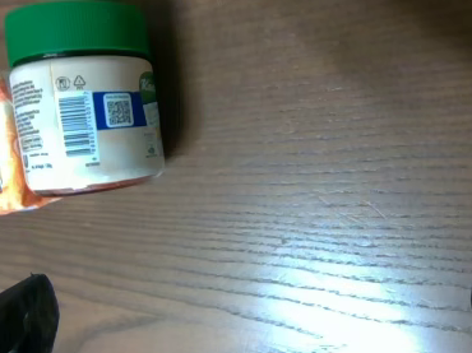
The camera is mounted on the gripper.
In a Cartesian frame with y pointing up over the image, would subtracting the y of the packet at <12, 198> from the y of the barcode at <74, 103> give a negative or positive number?
A. negative B. positive

B. positive

From the camera's view, if a tape measure were pulled out from the barcode to reach the gripper, which way would it extend, left or right?
A. left B. right

B. right

Using top-left origin pixel coordinates, which of the packet at <12, 198> or the barcode has the maximum vertical coordinate?
A. the barcode B. the packet

B. the packet

